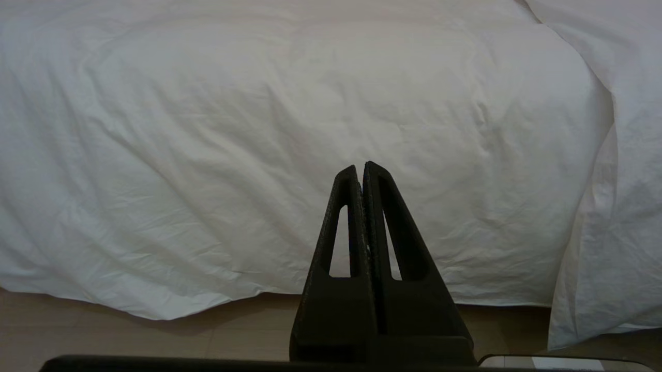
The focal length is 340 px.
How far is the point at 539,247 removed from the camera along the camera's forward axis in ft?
1.798

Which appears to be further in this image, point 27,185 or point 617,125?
point 27,185

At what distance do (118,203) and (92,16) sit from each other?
36.4 cm

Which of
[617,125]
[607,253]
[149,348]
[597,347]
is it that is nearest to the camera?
[617,125]

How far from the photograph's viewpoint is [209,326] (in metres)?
0.796

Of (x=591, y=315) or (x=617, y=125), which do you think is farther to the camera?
(x=591, y=315)

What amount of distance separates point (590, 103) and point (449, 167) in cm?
21.5

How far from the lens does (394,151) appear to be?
19.68 inches

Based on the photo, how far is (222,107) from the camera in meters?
0.495

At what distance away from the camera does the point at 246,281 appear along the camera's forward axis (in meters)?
0.626

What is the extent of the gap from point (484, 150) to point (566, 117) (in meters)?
0.121

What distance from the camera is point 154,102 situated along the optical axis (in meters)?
0.493

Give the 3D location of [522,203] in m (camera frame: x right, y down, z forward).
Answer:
(0.293, 0.021, 0.522)

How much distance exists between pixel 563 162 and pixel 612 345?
426mm

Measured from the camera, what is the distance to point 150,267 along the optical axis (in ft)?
1.874

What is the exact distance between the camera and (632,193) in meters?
0.454

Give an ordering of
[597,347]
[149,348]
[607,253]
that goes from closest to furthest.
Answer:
1. [607,253]
2. [597,347]
3. [149,348]

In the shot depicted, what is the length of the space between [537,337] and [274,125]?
76.2 cm

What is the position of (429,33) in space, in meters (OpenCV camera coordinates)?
(0.160, -0.258, 0.558)

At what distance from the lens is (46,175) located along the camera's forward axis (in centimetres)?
51.7

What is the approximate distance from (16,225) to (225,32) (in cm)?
47.4

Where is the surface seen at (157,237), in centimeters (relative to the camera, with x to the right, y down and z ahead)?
(-28.3, 7.7, 54.7)
